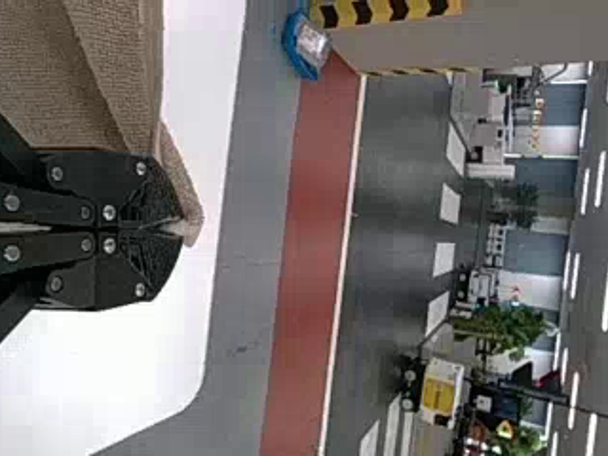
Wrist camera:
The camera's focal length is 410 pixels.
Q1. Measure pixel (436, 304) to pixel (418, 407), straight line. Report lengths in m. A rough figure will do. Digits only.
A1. 2.1

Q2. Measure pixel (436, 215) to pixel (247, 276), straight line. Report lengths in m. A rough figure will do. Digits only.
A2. 4.6

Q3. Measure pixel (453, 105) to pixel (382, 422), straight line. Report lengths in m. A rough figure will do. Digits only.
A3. 4.7

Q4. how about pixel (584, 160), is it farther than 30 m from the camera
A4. no

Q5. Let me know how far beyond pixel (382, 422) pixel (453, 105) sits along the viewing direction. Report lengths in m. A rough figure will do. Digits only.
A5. 1.7

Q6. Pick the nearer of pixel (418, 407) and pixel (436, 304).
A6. pixel (418, 407)

